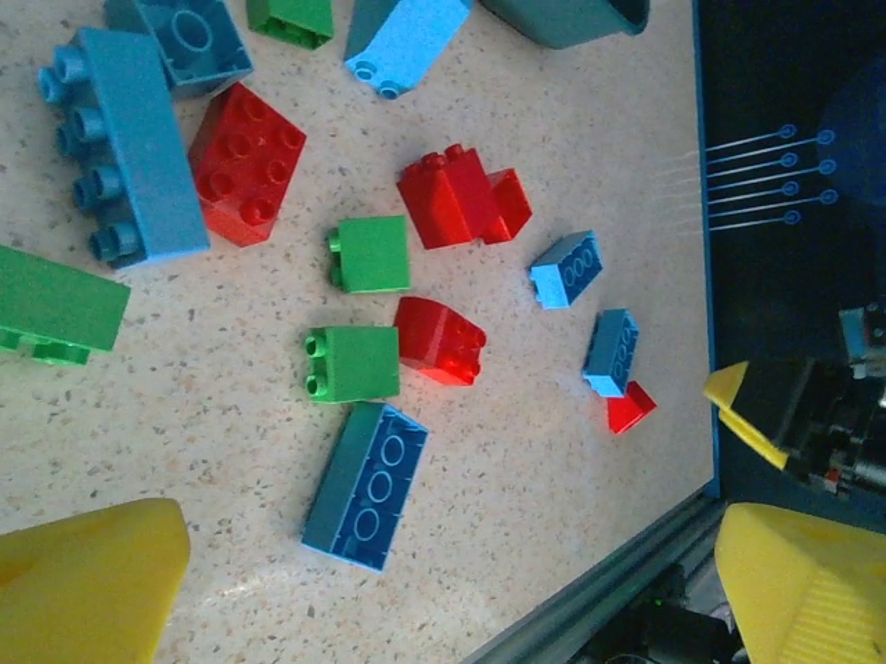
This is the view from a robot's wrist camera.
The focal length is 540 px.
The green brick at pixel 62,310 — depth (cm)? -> About 13.6 cm.
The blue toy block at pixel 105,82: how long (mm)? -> About 64 mm.
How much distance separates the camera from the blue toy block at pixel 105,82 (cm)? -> About 14.6 cm.
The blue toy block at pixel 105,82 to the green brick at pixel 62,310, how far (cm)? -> About 6.4 cm.
